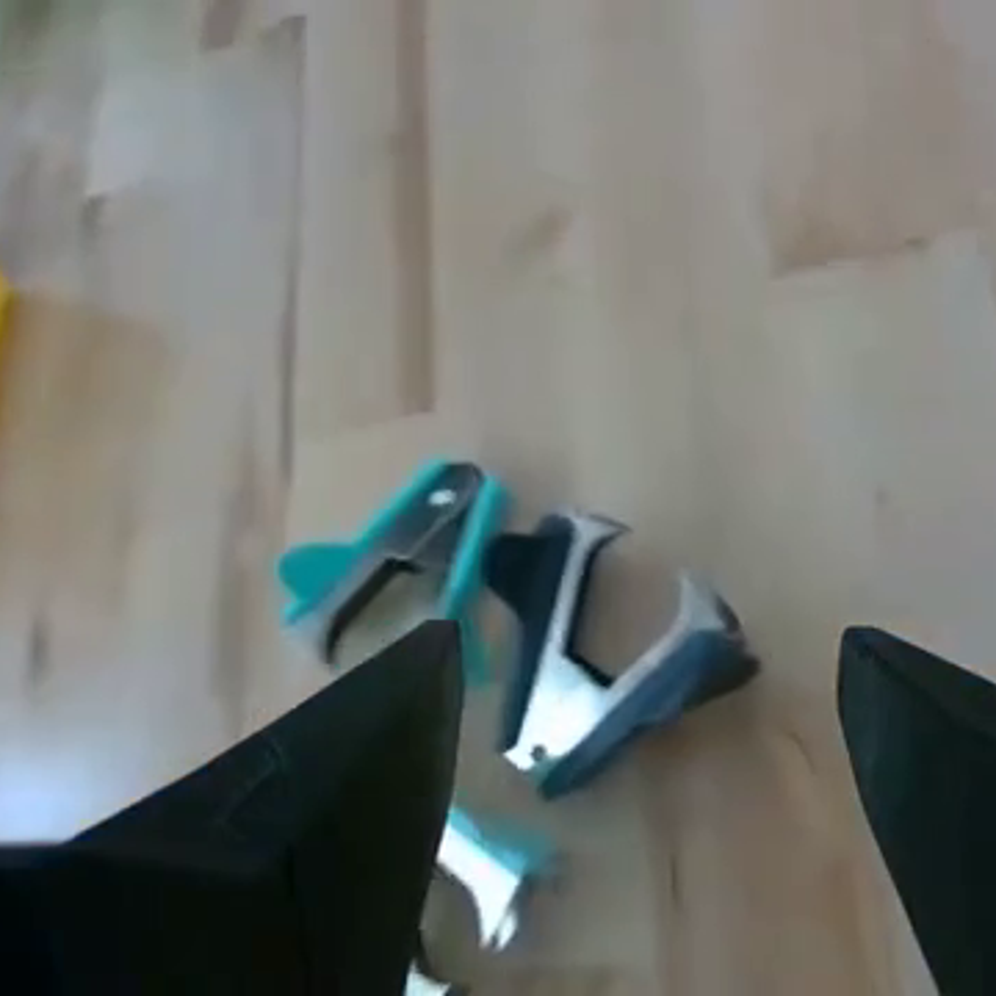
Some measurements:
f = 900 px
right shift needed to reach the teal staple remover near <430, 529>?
no

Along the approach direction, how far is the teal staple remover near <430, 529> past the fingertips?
about 10.3 centimeters

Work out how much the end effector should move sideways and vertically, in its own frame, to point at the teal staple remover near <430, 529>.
left 4.4 centimeters, down 2.3 centimeters

